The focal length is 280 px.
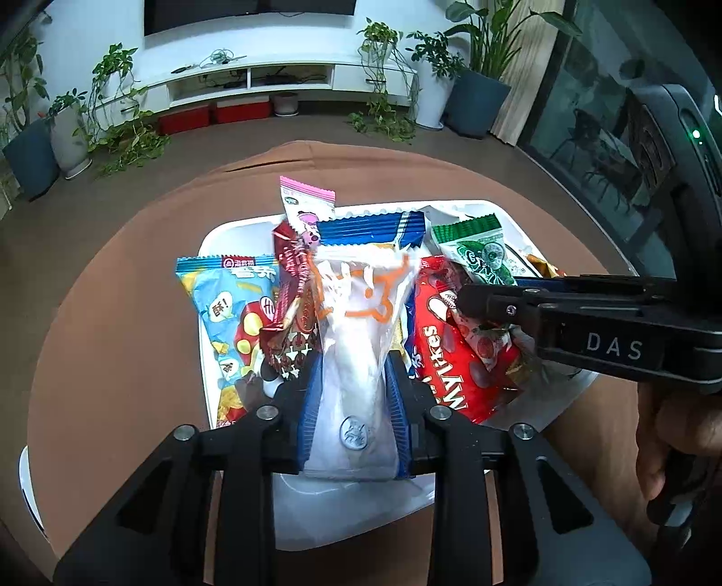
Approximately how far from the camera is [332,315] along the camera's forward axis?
0.12m

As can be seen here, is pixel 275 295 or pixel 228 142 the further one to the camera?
pixel 228 142

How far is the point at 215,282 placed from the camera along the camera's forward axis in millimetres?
148

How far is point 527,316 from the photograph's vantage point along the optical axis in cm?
11.8

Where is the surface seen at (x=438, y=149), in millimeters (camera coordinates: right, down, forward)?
(577, -934, 1639)

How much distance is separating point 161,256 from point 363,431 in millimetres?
222

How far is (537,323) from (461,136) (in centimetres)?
236.7

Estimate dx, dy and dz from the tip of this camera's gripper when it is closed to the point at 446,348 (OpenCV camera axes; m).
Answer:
(0.057, 0.001, 0.028)

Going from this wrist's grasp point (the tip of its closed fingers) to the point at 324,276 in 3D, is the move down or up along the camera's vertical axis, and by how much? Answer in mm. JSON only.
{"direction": "up", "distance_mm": 40}

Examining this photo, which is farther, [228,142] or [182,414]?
[228,142]

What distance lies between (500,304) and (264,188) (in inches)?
9.92

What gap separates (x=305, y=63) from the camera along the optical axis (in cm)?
130.6

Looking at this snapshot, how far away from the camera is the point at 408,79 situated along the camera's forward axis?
4.964 feet

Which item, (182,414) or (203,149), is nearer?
(182,414)

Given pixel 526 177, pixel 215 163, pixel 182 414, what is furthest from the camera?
pixel 526 177

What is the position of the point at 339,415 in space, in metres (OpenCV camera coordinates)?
(-0.005, 0.049, 0.100)

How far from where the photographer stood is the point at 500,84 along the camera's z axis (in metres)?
1.49

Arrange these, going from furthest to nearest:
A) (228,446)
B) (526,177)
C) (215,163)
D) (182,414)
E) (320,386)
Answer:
(526,177)
(215,163)
(182,414)
(320,386)
(228,446)

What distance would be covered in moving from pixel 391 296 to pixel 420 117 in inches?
86.68

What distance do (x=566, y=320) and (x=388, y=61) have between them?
6.767 feet

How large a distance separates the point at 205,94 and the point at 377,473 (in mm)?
1999

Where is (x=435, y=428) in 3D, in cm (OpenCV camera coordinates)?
(2.4, 4.1, 7.2)

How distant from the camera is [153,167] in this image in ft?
3.83

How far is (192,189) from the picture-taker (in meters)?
0.26

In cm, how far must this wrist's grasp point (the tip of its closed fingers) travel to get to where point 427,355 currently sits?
5.1

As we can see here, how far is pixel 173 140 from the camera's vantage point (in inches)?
53.40

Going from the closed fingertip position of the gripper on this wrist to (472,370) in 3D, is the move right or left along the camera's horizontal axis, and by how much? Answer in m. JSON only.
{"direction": "right", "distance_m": 0.074}
